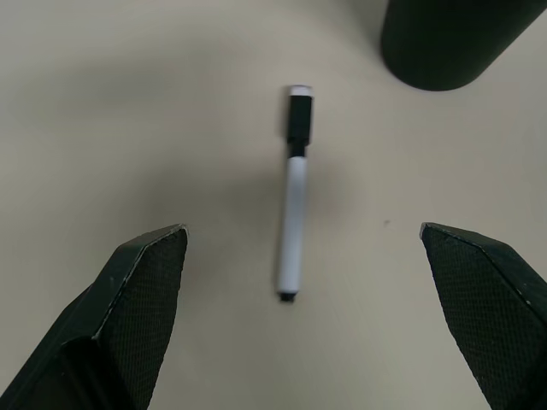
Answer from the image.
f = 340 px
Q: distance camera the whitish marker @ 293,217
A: Approximately 16.9 cm
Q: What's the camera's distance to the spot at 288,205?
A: Approximately 17.0 cm
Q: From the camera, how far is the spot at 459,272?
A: Approximately 8.2 cm
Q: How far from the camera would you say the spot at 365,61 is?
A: Approximately 18.7 cm
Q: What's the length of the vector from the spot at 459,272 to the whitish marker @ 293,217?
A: Approximately 9.4 cm
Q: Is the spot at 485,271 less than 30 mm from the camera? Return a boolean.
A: False
